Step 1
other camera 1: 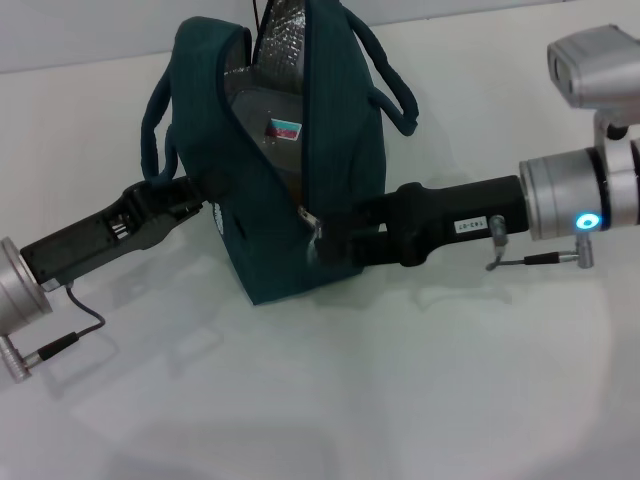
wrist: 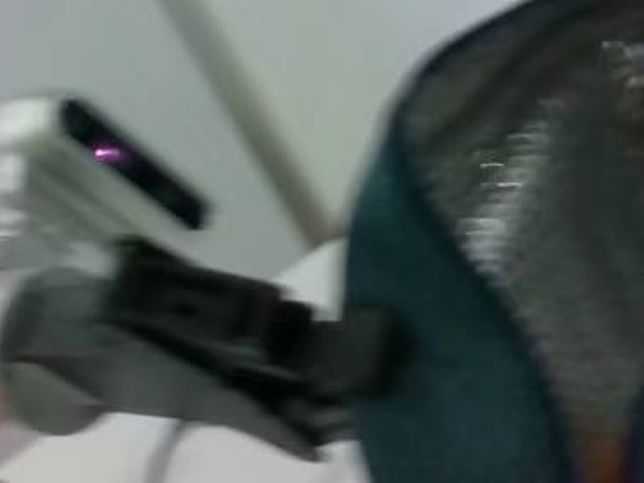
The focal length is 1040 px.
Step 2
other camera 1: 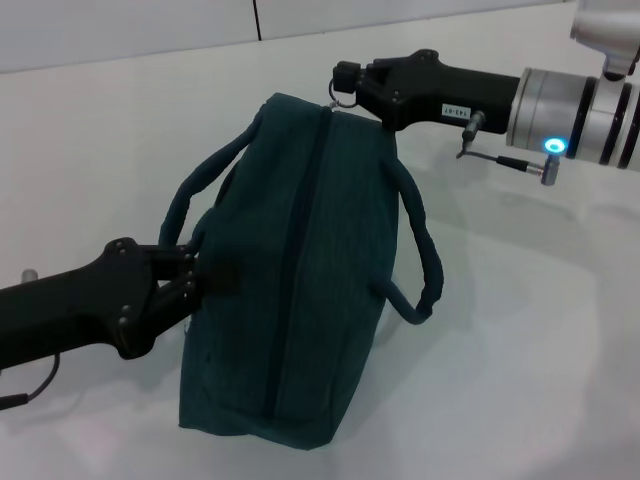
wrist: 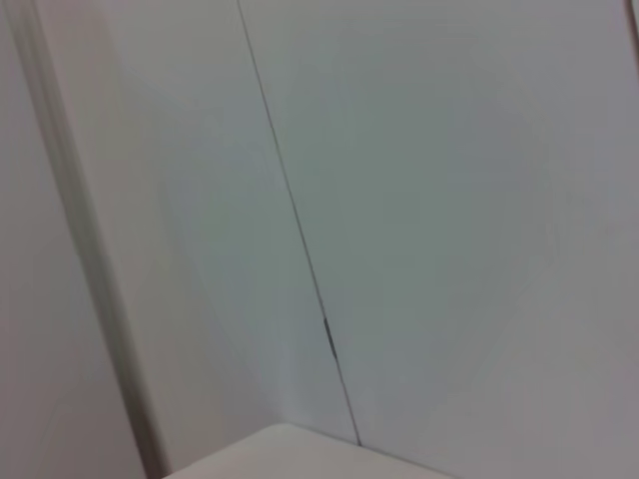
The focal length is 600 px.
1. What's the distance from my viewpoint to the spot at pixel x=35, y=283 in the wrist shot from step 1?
11.1 inches.
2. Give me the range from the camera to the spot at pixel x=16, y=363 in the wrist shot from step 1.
10.9 inches.
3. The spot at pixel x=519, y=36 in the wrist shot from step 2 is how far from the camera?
14.2 inches.
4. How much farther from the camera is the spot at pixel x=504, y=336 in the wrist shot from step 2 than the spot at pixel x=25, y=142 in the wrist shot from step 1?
4.4 inches.
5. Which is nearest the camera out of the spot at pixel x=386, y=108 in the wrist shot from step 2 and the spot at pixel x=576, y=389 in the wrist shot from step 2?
The spot at pixel x=576, y=389 in the wrist shot from step 2.
